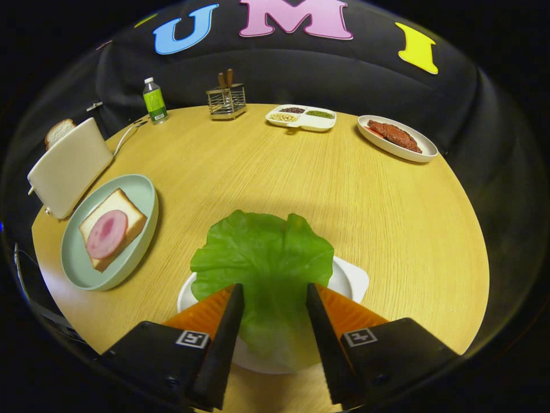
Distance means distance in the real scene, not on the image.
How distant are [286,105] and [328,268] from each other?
1.644 ft

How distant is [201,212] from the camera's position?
217 mm

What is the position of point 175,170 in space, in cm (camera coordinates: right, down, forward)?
(-17.1, -7.2, 28.5)

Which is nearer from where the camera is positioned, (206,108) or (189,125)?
(189,125)

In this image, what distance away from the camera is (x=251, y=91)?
53.0 centimetres

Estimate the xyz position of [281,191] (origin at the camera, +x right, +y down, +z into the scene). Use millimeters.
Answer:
(8, -22, 237)

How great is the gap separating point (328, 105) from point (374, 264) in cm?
57.3

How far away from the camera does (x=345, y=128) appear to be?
381 millimetres

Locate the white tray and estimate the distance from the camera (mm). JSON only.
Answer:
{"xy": [350, 278], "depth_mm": 141}

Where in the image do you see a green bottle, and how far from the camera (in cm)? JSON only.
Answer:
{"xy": [154, 101], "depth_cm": 42.0}

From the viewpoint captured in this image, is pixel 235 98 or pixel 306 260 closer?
pixel 306 260

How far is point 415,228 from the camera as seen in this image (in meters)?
0.19

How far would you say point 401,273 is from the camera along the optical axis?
5.84 inches

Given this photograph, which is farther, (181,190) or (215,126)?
(215,126)

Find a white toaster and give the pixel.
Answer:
[69, 167]

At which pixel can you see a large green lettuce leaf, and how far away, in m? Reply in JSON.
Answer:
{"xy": [264, 252], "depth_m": 0.151}

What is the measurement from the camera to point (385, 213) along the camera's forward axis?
0.20 m

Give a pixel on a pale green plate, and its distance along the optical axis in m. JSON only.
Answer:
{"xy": [141, 190], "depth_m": 0.226}

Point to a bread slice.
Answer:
(59, 132)

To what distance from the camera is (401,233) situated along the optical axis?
18.3 centimetres

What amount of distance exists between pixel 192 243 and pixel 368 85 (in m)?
0.65

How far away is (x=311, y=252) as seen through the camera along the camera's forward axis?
15.0 centimetres

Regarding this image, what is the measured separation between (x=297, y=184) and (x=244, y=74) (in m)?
0.55
